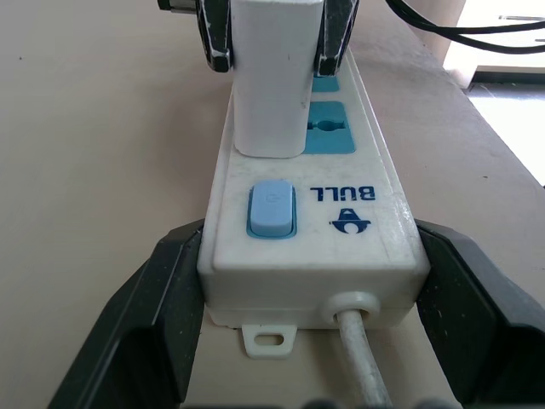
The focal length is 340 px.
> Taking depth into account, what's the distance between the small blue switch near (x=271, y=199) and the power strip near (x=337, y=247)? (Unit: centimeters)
2.1 cm
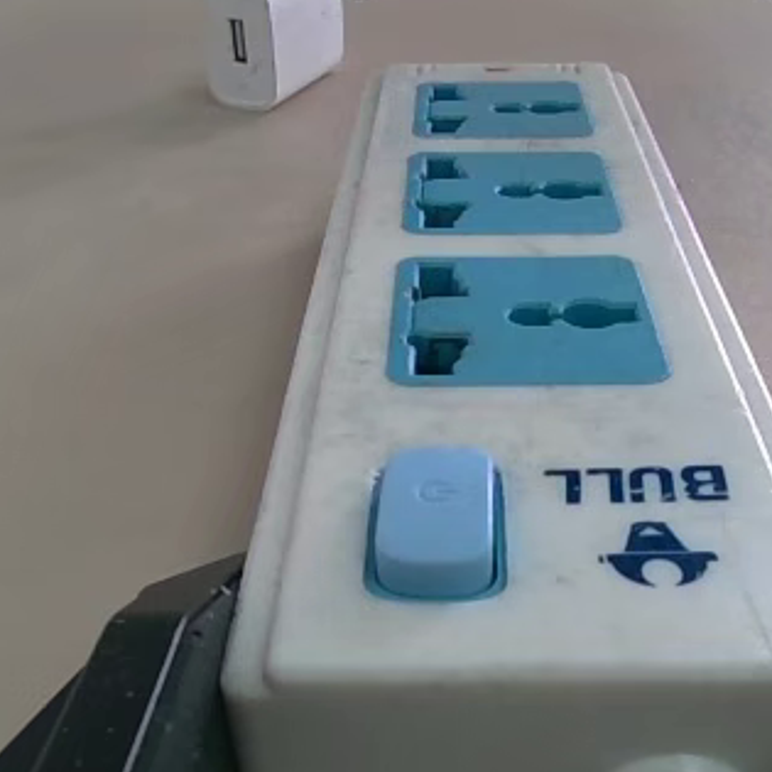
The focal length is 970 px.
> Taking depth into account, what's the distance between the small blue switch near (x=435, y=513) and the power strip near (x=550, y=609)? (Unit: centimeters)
1.4 cm
